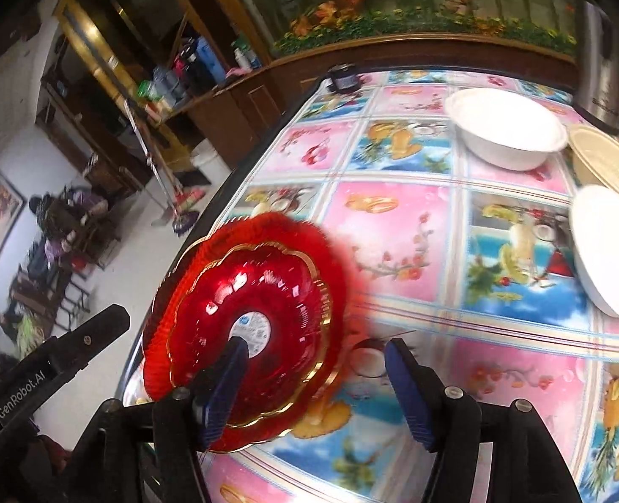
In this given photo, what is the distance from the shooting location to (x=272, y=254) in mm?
238

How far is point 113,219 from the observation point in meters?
3.046

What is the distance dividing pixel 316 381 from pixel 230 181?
1.140 feet

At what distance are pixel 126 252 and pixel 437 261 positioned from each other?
2.823 metres

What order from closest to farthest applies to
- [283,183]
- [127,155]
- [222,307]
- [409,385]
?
[409,385] < [222,307] < [283,183] < [127,155]

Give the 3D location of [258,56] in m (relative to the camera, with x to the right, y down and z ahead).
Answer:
(-0.283, -1.078, 1.113)

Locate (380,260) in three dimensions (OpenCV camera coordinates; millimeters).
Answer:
(62, 7, 221)

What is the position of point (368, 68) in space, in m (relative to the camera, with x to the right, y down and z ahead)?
(0.138, -0.452, 0.511)

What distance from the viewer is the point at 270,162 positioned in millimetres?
387

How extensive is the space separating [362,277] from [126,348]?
1.973m

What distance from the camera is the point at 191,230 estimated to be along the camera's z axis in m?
0.366

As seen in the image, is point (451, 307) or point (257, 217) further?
point (257, 217)

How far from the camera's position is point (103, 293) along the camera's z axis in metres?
1.995

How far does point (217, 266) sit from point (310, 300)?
112 millimetres

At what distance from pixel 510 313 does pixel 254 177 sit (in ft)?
1.198

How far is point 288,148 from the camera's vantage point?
395 millimetres

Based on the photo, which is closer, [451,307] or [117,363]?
[451,307]

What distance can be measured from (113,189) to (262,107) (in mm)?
3254

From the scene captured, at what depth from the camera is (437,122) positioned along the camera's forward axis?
30.9 centimetres

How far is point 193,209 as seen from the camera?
78.14 inches

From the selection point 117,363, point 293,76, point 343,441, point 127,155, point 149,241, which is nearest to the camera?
point 343,441

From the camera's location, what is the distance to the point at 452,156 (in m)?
0.261

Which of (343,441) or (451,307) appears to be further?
(451,307)
